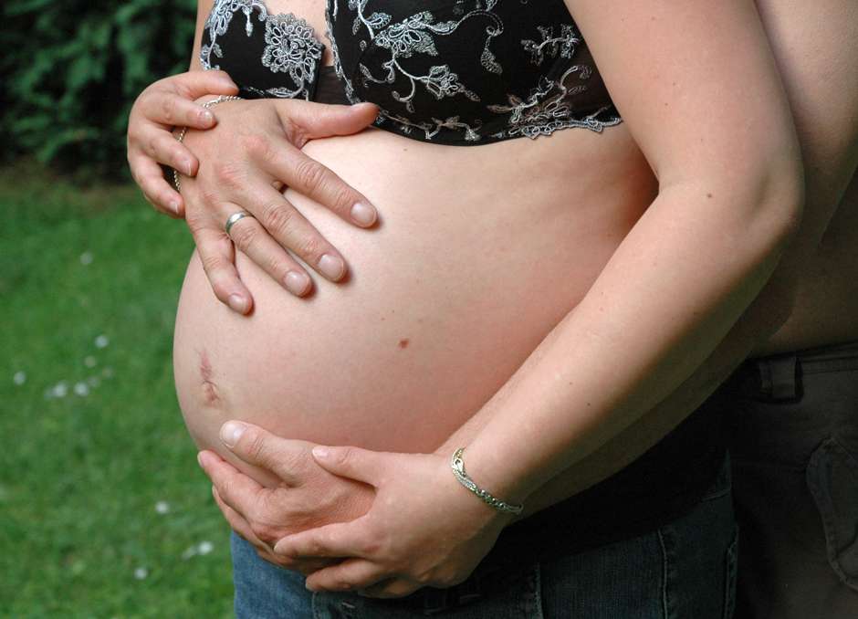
[request] Range to the silver bracelet at pixel (185, 130)?
[reply] 105.8 cm.
